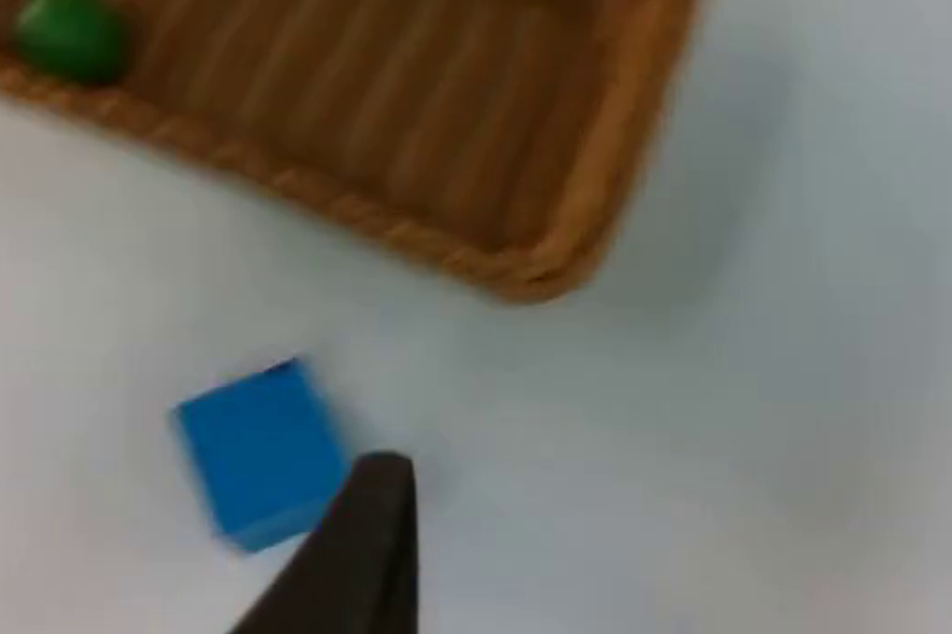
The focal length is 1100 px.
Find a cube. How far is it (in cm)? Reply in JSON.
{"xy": [271, 465], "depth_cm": 38.6}
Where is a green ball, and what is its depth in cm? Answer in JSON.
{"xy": [69, 33], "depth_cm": 46.5}
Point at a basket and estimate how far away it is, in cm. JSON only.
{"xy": [413, 33], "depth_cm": 50.8}
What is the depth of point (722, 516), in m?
0.420
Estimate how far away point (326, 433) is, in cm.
39.3
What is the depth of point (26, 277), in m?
0.465
